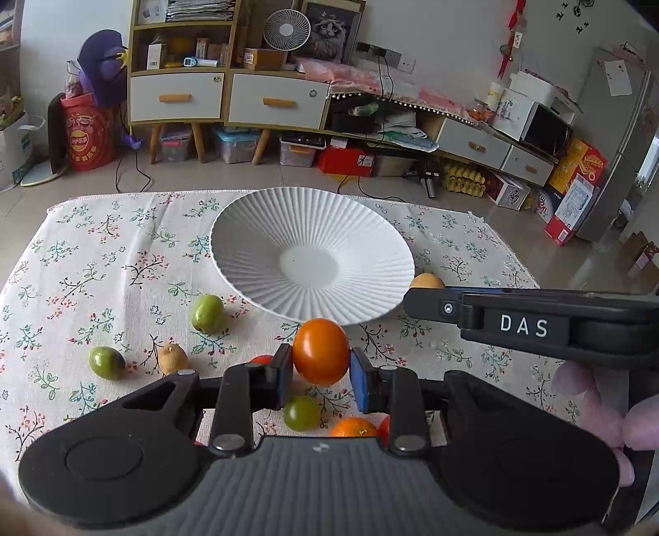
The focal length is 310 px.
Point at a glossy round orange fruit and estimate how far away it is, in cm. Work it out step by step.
Position in the image: (321, 346)
Endpoints: (321, 318), (321, 386)
Size in pixels = 386 - 318 = 68 px
Actual size: about 3.3 cm
Distance = focal length * actual size / size in pixels = 310 * 3.3 / 68 = 15.0 cm
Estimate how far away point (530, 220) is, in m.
1.56
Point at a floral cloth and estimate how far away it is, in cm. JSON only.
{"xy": [113, 270], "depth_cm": 27.4}
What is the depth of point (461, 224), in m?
0.50
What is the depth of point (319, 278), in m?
0.32
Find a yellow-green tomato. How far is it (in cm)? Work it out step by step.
Position in the image: (206, 315)
Endpoints: (207, 294), (207, 334)
Size in pixels = 334 - 294 = 40 px
Actual size: about 3.4 cm
Distance = focal length * actual size / size in pixels = 310 * 3.4 / 40 = 26.4 cm
